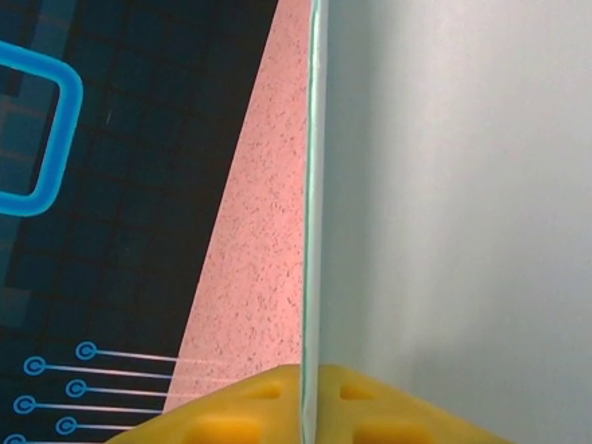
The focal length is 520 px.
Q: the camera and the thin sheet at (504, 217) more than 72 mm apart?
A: yes
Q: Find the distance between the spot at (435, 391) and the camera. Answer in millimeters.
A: 124 mm
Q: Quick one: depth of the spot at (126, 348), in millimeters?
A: 495 mm
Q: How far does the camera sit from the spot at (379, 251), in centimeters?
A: 12.5 cm
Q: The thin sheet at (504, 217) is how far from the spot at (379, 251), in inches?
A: 1.6 in
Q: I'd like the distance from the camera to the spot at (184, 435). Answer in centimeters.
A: 6.8 cm
